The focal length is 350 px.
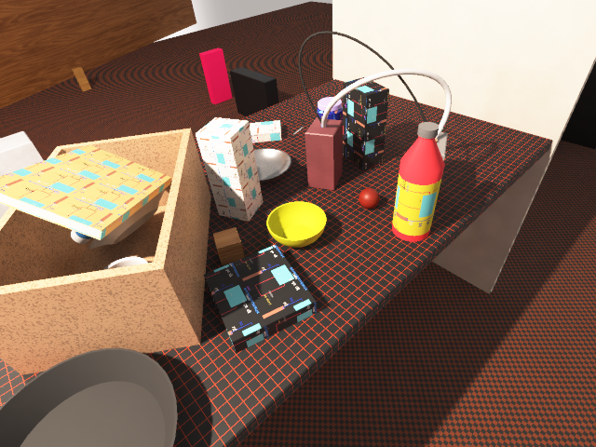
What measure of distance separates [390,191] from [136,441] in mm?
628

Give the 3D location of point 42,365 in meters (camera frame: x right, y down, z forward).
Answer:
(-0.367, 0.204, 0.506)

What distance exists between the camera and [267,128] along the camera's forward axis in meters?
0.999

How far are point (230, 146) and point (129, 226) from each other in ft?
0.753

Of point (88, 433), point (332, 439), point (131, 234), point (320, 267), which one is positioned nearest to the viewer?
point (88, 433)

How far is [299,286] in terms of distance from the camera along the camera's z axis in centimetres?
55.7

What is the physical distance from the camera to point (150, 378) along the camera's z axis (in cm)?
47.1

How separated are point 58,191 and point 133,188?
4.12 inches

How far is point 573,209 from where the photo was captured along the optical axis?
5.197 ft

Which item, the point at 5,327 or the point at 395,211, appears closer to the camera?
the point at 5,327

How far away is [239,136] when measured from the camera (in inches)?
25.13

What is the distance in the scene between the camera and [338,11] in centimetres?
117.1

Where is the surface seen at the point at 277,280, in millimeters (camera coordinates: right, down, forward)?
(-32, 93, 569)

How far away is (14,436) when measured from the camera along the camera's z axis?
1.428 feet

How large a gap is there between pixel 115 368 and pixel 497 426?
0.988 m

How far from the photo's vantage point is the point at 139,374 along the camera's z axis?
1.575ft

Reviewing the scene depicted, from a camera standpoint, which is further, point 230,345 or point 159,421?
point 230,345

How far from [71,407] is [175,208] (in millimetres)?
297

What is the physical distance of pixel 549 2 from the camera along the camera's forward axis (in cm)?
76.0

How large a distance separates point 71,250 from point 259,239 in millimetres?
350

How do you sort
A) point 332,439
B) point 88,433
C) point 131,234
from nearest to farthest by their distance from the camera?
point 88,433
point 131,234
point 332,439

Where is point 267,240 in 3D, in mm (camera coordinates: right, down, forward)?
(-59, 34, 688)

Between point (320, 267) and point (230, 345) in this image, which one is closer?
point (230, 345)
